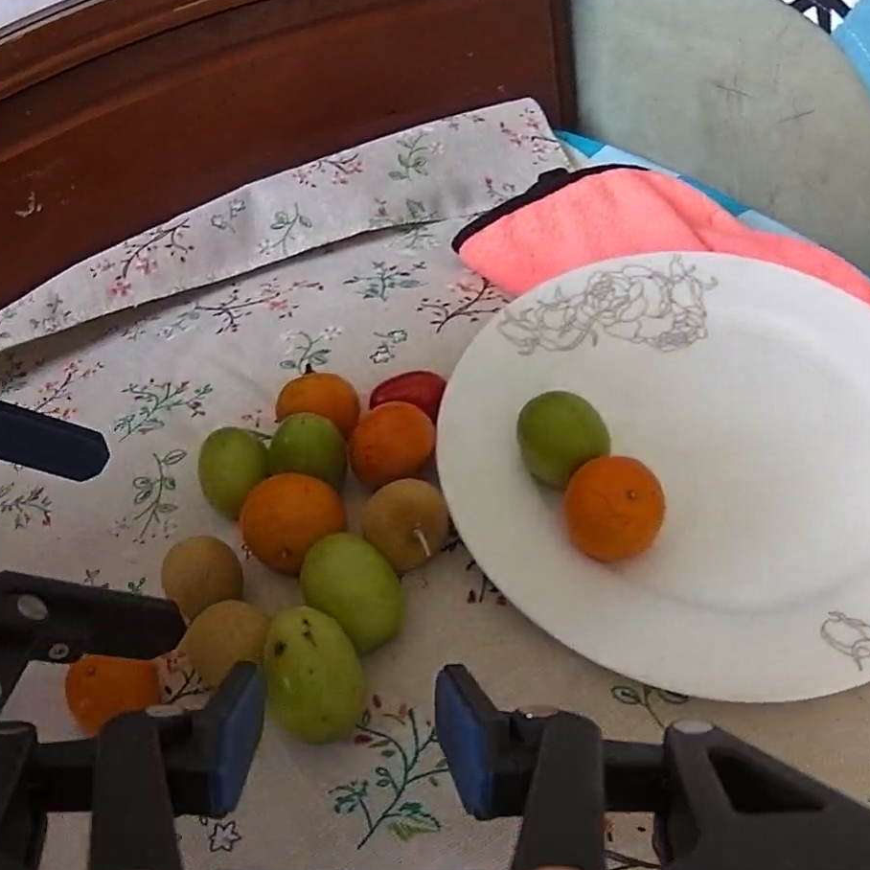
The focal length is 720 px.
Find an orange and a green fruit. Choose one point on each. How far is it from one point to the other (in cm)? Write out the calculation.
Orange: at (612, 501), depth ≈ 19.4 cm
Green fruit: at (314, 674), depth ≈ 18.1 cm
Gap in the image plane ≈ 9.5 cm
Depth gap = 19.4 - 18.1 = 1.3 cm
Total distance = √(gap in the image plane² + depth gap²) = √(9.5² + 1.3²) = 9.6 cm
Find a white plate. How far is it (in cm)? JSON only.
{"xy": [814, 458], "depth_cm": 21.0}
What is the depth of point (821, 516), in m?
0.197
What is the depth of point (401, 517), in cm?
21.7
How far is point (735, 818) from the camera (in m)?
0.062
